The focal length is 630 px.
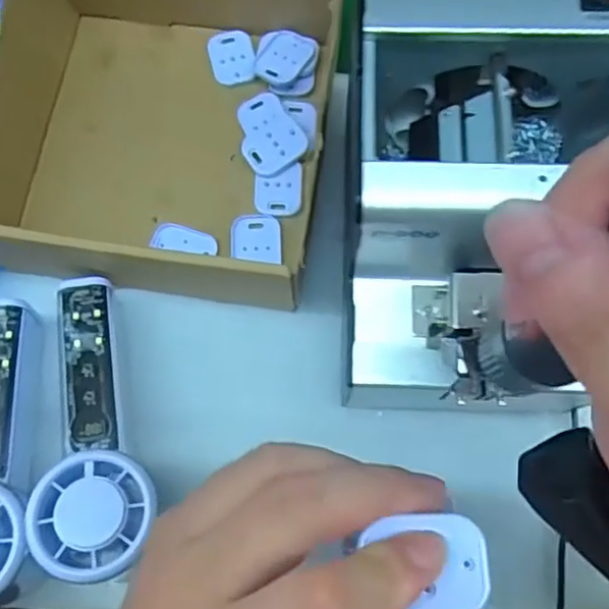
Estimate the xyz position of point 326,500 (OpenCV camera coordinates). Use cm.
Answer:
(0.6, 5.8, 18.6)

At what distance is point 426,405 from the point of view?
12.21 inches

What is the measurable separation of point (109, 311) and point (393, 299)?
157 millimetres

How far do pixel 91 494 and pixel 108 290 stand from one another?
0.371 ft

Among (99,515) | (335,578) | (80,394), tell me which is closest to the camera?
(335,578)

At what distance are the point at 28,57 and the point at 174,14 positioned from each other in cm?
10.2

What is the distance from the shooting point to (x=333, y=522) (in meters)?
0.19

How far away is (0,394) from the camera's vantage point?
32.1 cm

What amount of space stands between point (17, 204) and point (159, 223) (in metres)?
0.09

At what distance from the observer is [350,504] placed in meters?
0.19

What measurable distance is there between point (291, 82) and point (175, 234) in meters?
0.12

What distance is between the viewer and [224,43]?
42.0 centimetres

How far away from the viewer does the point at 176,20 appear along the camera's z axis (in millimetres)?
426

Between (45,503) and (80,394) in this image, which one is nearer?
(45,503)

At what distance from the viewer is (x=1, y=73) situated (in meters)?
0.35

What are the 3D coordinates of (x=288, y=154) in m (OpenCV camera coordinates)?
(-0.010, -0.093, 0.390)

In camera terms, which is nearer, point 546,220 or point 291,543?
point 546,220

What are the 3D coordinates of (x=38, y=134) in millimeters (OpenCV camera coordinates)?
(-168, -107, 397)

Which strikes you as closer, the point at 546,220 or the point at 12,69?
the point at 546,220

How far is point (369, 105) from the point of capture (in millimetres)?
258

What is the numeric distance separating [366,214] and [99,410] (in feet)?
0.57

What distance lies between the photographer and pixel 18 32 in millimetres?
368

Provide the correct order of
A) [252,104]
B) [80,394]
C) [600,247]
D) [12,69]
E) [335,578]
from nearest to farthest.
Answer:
[600,247], [335,578], [80,394], [12,69], [252,104]
